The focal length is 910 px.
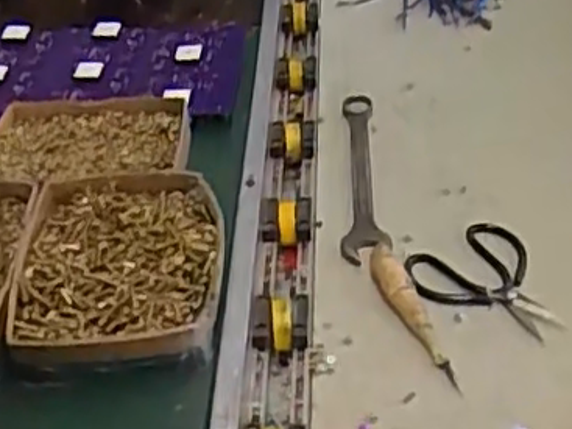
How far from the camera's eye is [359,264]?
3.229ft

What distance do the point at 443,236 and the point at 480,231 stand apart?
0.042m

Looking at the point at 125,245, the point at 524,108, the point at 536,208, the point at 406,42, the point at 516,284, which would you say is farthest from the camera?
the point at 406,42

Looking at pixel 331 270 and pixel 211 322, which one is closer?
pixel 211 322

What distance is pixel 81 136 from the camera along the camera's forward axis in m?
0.991

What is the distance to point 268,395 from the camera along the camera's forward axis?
0.835 meters

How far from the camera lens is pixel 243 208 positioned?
3.029 ft

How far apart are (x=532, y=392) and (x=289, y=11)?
2.280 feet

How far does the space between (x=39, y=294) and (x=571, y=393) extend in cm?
48.0

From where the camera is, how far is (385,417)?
83.0 cm

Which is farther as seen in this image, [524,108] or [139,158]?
[524,108]

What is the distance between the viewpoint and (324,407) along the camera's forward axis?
836mm

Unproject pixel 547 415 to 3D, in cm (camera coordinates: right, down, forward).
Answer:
(22.6, 17.4, 81.7)

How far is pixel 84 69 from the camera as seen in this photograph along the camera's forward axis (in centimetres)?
110.9

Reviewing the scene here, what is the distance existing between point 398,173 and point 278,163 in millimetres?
146

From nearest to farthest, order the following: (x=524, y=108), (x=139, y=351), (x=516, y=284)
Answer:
(x=139, y=351) < (x=516, y=284) < (x=524, y=108)

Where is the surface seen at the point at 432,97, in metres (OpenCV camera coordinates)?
(0.202, -0.163, 1.270)

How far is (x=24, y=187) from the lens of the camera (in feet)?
2.977

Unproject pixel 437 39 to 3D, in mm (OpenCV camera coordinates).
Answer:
(229, -267, 1394)

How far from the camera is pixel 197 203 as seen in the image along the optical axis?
0.884 metres

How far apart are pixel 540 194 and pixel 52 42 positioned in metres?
0.636

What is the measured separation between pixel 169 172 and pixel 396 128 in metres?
0.376

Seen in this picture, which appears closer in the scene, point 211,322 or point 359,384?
point 211,322
